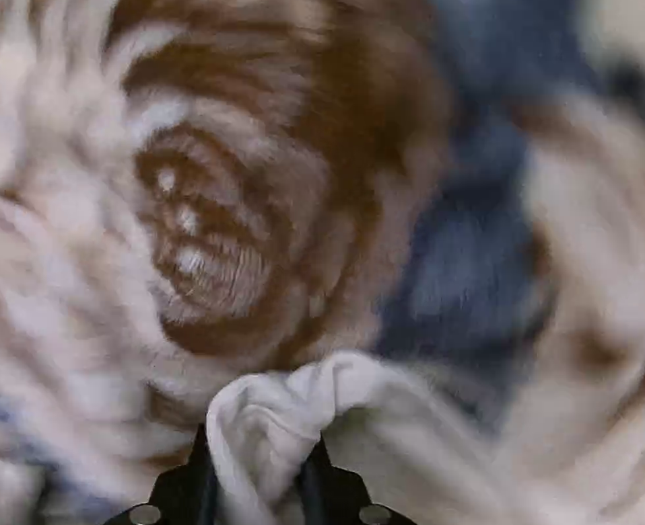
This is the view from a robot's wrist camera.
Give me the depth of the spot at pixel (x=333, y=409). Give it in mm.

92mm

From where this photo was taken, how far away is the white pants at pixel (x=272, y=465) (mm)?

88mm

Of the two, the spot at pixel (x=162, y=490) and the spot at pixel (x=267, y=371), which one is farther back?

The spot at pixel (x=267, y=371)

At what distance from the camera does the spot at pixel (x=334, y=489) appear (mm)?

78mm

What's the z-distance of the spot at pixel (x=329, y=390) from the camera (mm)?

92mm

